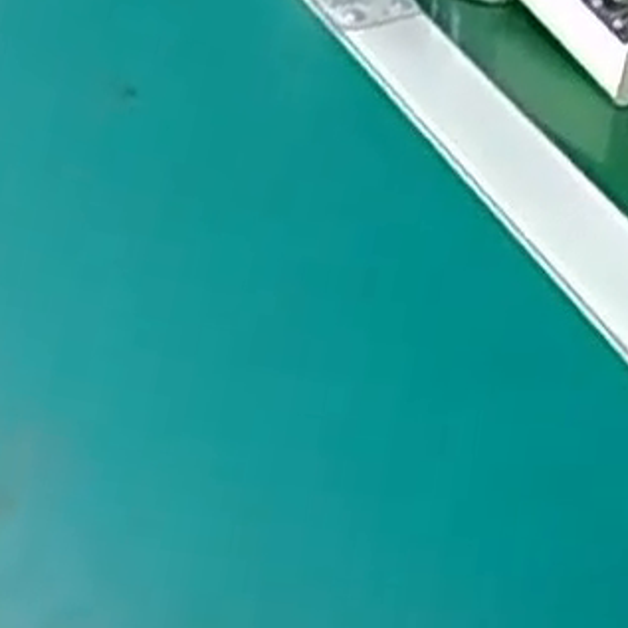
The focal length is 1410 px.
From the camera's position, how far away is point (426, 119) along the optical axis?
0.60 meters

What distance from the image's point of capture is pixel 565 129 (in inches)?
24.60

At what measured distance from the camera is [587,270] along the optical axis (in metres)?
0.50

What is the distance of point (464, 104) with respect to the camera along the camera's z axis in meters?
0.59

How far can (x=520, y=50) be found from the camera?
0.66 metres
